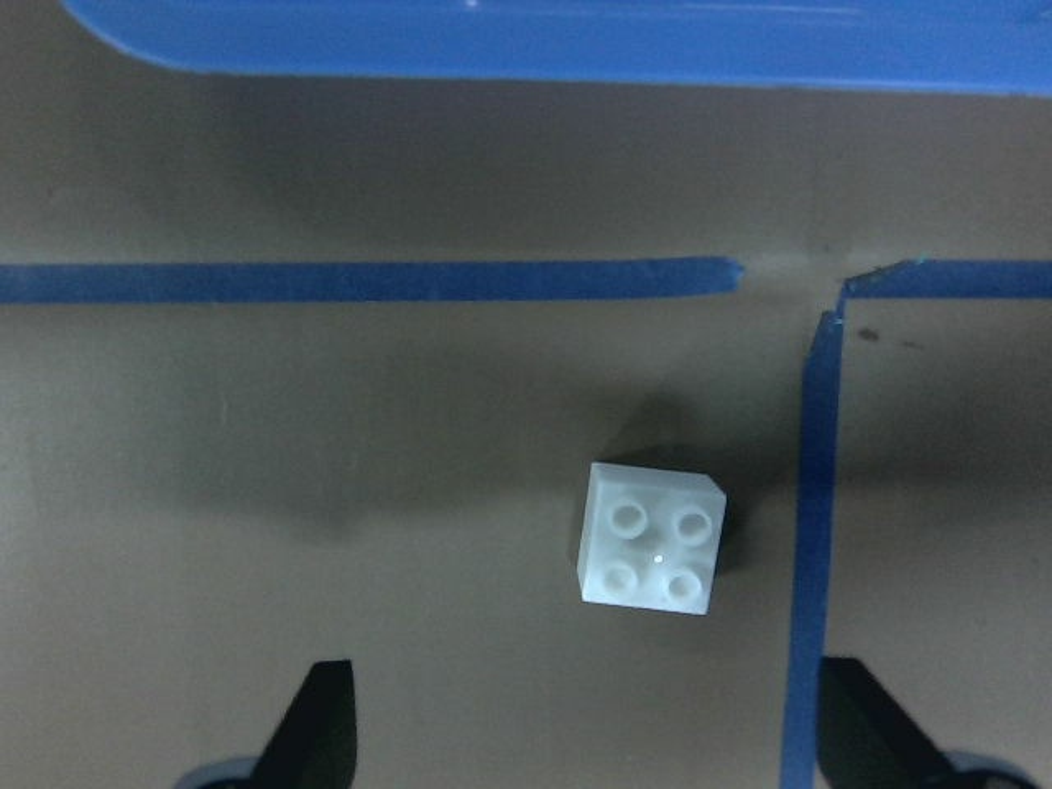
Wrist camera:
Does a 10 millimeters opening suffice to grasp the block across its width? Yes or no?
No.
What is the depth value of the blue tray? Use mm. A rough figure will do. Digits only.
164
